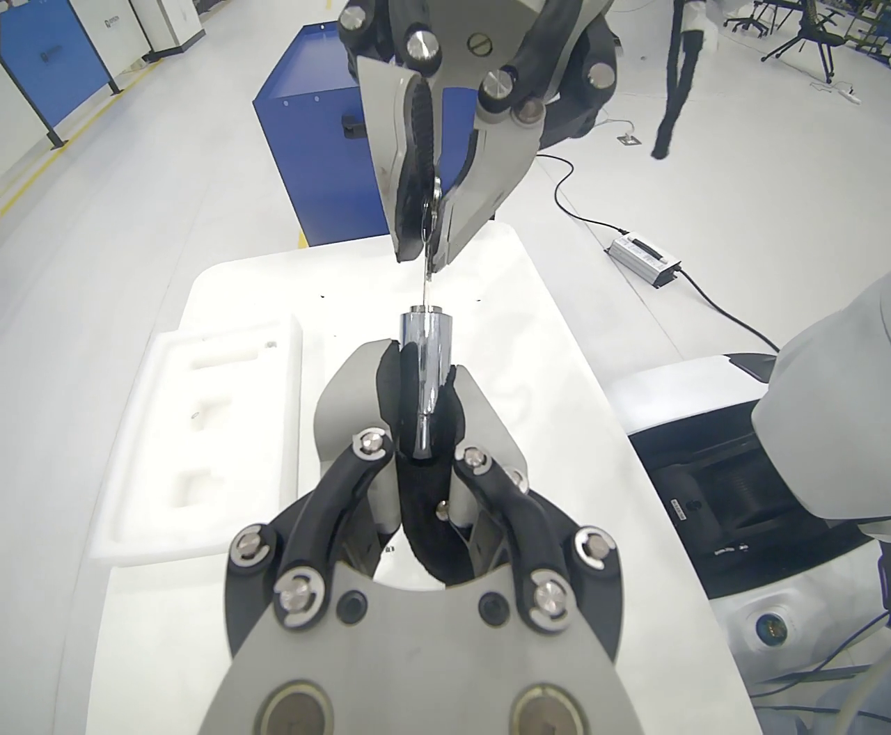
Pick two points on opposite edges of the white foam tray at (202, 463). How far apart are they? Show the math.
True size ≈ 22.1 cm
Edges: (117, 437), (297, 444)
Size in pixels = √((297 − 117)² + (444 − 437)²) = 180 px
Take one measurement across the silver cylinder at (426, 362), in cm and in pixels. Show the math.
True size ≈ 5.2 cm
Edges: (426, 310), (426, 458)
Size in pixels = 458 − 310 = 148 px
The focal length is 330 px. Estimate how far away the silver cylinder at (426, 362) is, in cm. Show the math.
Distance from the camera = focal length × true size ÷ size in pixels = 330 × 5.2 ÷ 148 = 11.6 cm
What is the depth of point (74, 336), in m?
1.368
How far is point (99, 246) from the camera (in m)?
1.733
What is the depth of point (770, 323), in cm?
120.7
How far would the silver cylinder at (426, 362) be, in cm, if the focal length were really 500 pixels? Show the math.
Distance from the camera = focal length × true size ÷ size in pixels = 500 × 5.2 ÷ 148 = 17.6 cm
